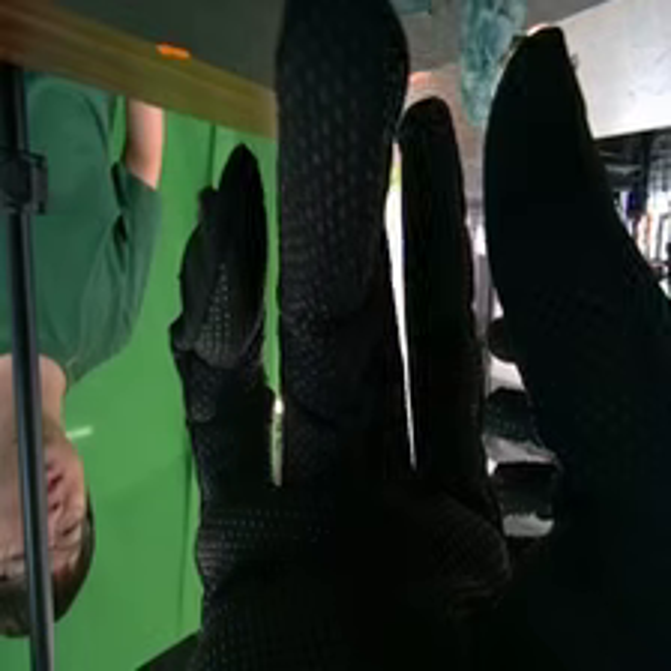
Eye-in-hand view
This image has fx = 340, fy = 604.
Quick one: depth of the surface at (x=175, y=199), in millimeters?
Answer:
It's roughly 1285 millimeters from the lens.
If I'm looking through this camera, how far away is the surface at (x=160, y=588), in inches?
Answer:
The surface at (x=160, y=588) sits about 55.3 inches away.
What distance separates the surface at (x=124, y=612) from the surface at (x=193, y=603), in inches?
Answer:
11.1 inches or so.
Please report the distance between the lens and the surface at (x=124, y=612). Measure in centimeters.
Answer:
Approximately 131.0 centimeters.
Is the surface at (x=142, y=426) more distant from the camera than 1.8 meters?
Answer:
No
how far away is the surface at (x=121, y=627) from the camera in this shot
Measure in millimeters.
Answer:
Around 1305 millimeters.
